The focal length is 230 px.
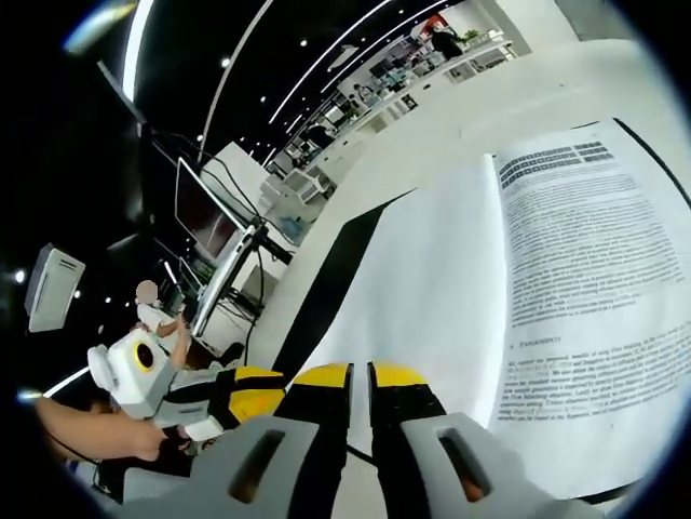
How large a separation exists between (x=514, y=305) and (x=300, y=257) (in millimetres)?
468

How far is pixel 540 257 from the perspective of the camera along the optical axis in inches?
4.29

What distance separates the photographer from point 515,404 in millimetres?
75

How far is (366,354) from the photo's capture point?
0.600 feet

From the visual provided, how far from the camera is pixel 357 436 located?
0.428 ft

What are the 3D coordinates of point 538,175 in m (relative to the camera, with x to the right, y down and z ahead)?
(0.158, -0.076, 0.138)

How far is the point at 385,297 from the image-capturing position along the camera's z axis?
213 mm

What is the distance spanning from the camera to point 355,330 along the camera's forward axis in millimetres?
216

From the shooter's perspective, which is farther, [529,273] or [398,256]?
[398,256]

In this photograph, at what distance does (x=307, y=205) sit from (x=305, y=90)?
142.25 inches

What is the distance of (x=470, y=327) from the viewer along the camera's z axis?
0.125 m

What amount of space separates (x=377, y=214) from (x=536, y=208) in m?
0.254

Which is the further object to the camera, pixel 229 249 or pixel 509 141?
pixel 229 249

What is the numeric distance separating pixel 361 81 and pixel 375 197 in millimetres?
5886

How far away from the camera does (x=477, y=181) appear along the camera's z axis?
203mm

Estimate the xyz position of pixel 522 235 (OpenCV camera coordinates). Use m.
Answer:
(0.118, -0.021, 0.129)

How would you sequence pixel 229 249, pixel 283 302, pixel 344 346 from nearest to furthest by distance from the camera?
pixel 344 346
pixel 283 302
pixel 229 249

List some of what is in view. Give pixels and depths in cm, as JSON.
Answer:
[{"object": "white sheet", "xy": [432, 281], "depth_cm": 17.8}]
